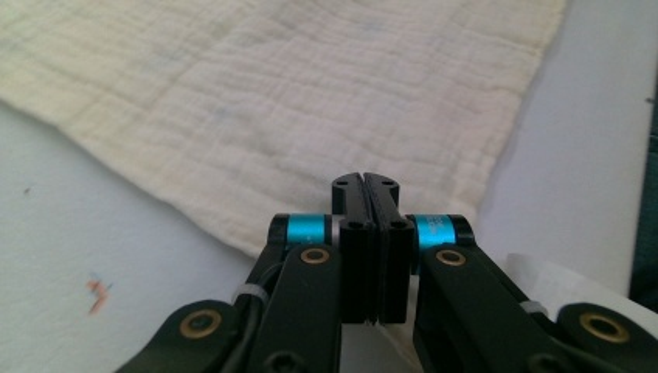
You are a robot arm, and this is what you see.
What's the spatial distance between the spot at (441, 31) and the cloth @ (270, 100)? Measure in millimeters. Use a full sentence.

Between the spot at (441, 31) and the cloth @ (270, 100), the distance is 92 millimeters.

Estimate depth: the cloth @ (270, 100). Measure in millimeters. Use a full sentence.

The z-distance from the camera to the cloth @ (270, 100) is 146 millimeters.

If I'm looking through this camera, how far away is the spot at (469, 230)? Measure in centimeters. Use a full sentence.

The range from the camera to the spot at (469, 230) is 8.0 centimeters.

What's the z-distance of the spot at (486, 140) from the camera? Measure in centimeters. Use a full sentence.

Seen from the camera, the spot at (486, 140) lies at a depth of 13.5 centimeters.

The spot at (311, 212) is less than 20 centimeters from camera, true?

Yep.

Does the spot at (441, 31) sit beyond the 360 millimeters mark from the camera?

Nope.

